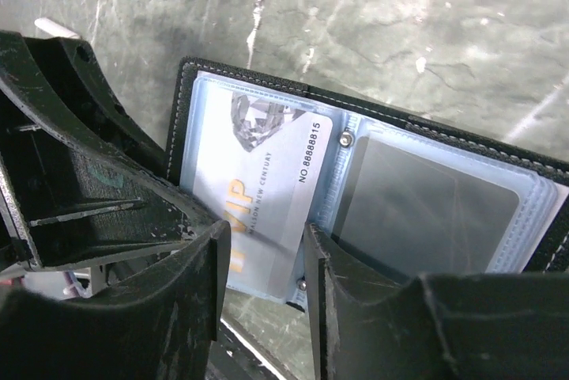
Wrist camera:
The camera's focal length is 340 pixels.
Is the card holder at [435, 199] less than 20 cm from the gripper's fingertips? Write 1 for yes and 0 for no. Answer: 1
